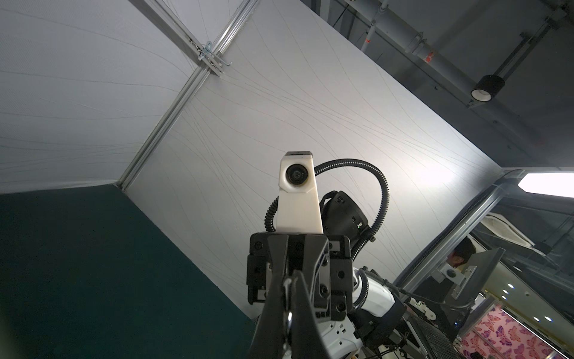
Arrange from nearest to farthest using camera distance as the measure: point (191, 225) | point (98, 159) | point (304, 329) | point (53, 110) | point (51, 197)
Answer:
point (304, 329)
point (53, 110)
point (51, 197)
point (98, 159)
point (191, 225)

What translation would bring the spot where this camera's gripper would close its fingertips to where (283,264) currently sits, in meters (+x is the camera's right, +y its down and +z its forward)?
(0.000, 0.015, 0.061)

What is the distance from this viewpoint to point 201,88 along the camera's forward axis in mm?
788

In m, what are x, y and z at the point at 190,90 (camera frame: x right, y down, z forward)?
(-0.355, -0.291, 0.770)

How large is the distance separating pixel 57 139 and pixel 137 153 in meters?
0.271

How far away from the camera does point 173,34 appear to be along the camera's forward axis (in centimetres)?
58.0

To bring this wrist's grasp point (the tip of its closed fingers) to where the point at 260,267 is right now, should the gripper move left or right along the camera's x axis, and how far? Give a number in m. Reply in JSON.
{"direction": "left", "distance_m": 0.022}

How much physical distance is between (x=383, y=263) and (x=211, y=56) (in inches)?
35.28

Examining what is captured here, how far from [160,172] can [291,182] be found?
0.796 m

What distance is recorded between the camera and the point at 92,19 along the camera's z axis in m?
0.422

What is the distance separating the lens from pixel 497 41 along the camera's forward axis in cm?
212.5

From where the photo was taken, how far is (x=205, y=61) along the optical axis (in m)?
0.676

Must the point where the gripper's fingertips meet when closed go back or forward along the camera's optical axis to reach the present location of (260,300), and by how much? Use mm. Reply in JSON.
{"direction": "forward", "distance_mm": 106}

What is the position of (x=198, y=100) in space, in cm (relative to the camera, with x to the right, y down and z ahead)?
(-33.2, -26.1, 79.0)

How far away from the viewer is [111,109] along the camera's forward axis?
23.25 inches

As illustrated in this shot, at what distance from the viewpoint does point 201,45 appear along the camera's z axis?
24.46 inches

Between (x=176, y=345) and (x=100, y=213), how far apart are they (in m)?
0.439

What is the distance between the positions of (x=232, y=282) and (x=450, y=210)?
822mm

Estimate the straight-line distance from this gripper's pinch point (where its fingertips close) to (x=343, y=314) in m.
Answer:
0.118

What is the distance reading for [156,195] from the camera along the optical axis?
2.686ft

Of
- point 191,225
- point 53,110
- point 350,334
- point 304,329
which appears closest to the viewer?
point 304,329

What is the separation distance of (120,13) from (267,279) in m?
0.618

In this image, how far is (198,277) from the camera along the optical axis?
70.4 centimetres

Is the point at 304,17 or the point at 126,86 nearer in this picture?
the point at 126,86

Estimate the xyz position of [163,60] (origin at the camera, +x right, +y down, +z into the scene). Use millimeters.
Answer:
(-371, -323, 622)

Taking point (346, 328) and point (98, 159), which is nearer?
point (346, 328)
